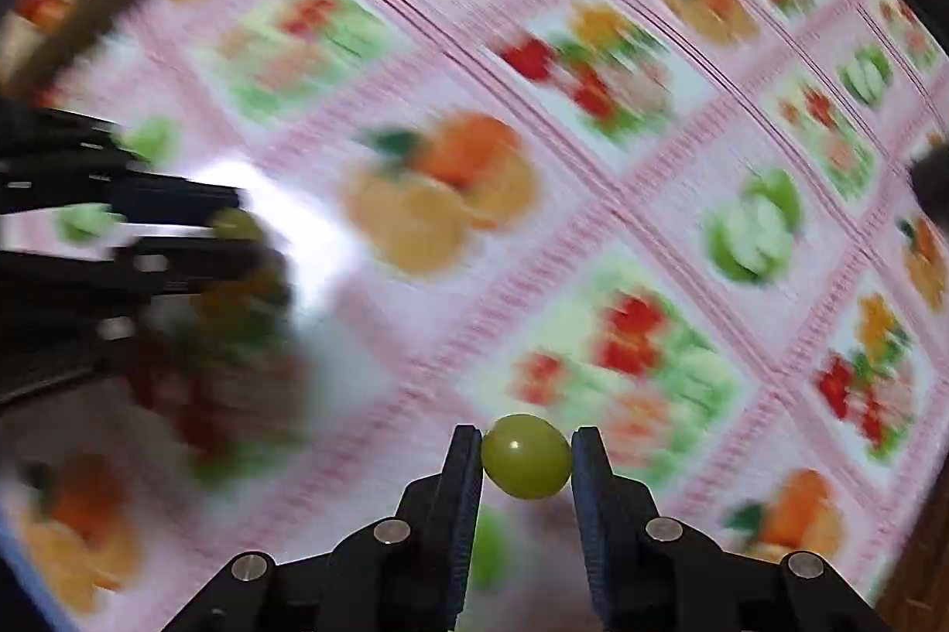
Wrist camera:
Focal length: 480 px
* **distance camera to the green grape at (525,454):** 5 in
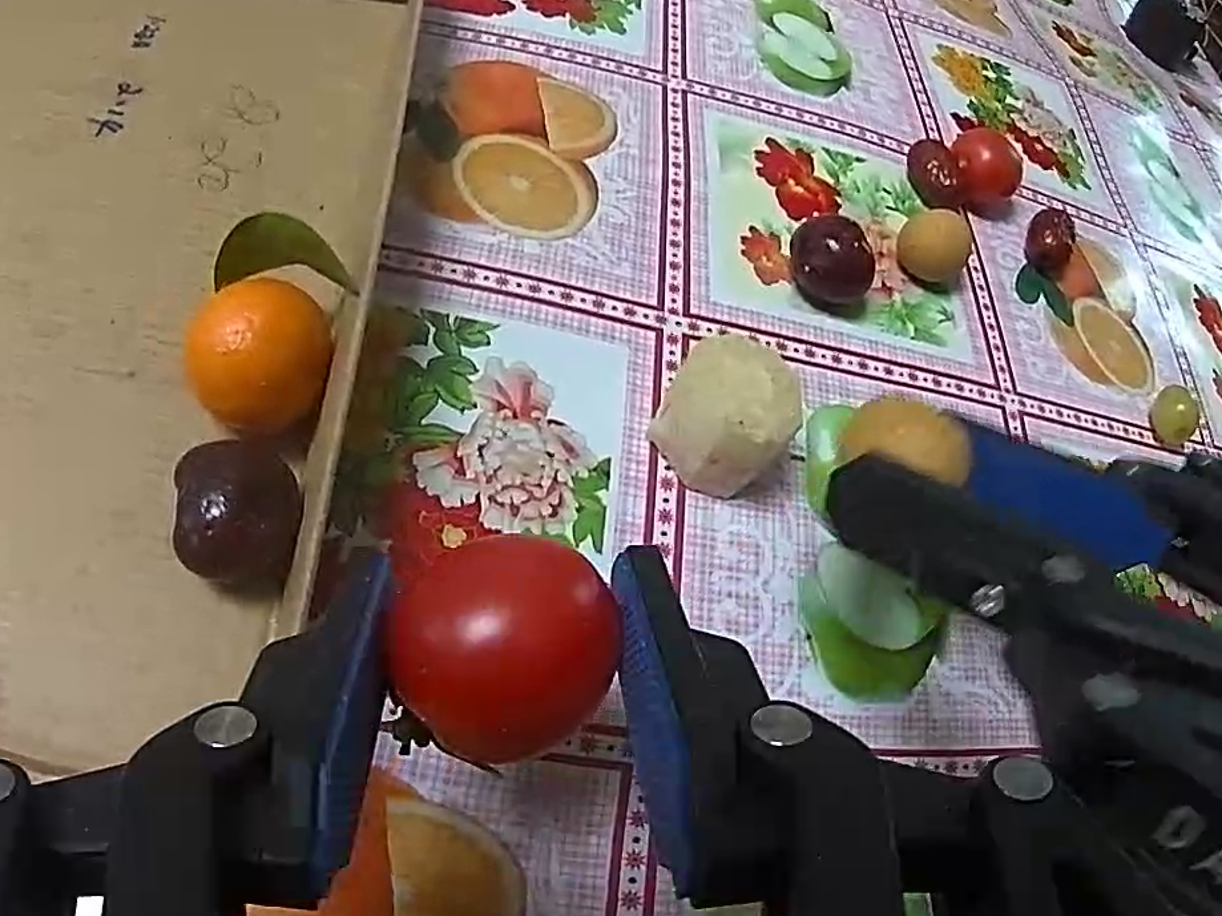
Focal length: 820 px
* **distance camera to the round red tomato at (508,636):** 4 in
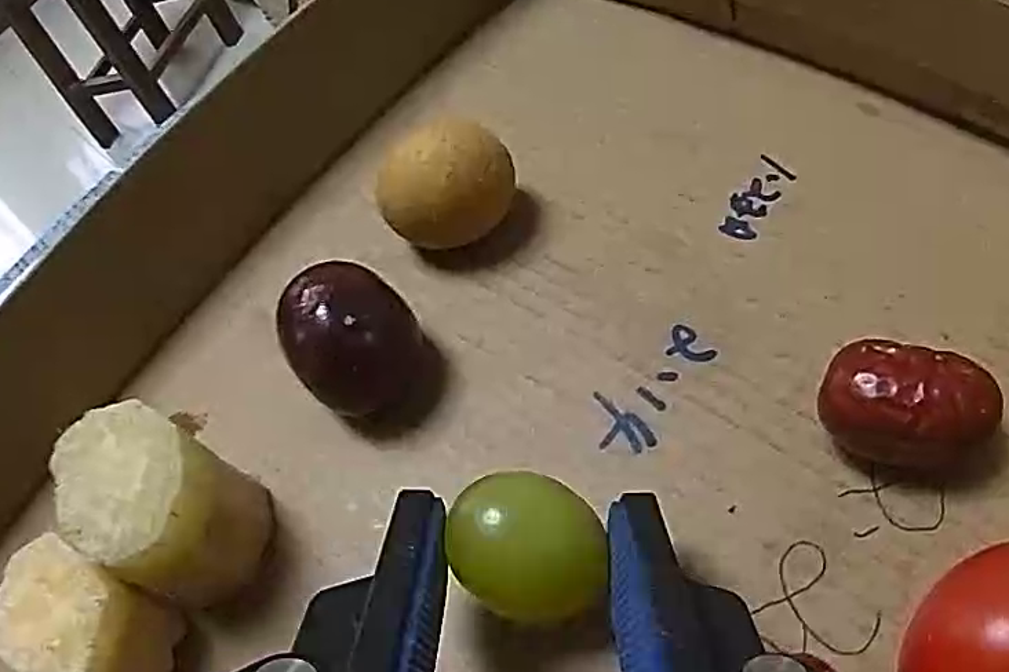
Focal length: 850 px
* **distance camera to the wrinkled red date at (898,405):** 5 in
